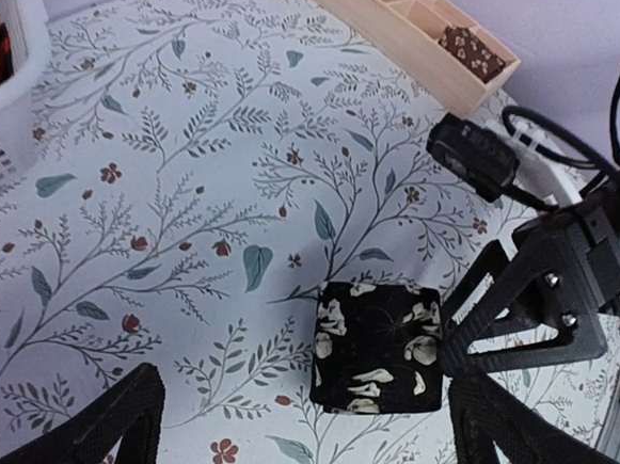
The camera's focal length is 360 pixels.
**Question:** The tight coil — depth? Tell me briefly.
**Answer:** Estimated at 16.8 centimeters.

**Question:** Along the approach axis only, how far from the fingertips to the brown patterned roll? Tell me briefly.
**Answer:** Estimated 32.3 centimeters.

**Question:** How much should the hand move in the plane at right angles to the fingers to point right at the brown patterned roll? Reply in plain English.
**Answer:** Needs 17.6 centimeters to the right and 9.0 centimeters up to point at the brown patterned roll.

